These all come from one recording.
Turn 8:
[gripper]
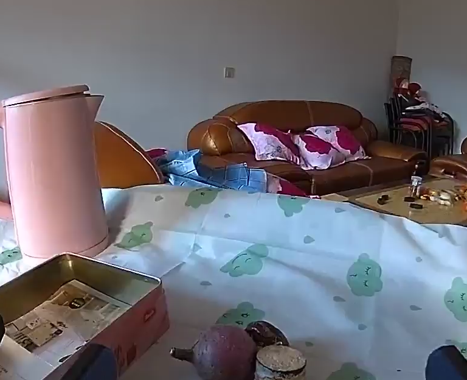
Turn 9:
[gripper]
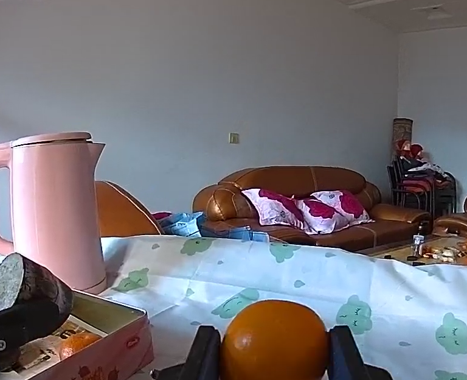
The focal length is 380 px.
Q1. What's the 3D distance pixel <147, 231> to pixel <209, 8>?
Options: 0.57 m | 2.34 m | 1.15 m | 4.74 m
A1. 2.34 m

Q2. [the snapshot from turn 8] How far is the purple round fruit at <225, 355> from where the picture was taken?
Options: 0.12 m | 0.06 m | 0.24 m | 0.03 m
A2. 0.24 m

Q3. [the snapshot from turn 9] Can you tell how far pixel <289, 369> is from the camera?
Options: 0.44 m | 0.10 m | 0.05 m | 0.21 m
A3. 0.10 m

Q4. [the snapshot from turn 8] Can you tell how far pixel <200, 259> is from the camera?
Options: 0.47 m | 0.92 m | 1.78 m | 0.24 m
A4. 0.47 m

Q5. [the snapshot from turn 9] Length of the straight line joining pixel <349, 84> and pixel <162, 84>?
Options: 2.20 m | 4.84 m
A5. 2.20 m

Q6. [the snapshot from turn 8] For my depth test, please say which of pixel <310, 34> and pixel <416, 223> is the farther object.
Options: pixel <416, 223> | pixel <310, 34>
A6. pixel <310, 34>

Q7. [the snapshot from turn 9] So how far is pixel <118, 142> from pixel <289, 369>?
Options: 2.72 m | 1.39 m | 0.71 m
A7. 2.72 m

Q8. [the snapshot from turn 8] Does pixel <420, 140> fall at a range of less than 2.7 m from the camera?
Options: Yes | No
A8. No

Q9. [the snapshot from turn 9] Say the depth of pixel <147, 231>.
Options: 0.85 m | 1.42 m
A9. 1.42 m

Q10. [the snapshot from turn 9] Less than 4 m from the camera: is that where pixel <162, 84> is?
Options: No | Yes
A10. Yes

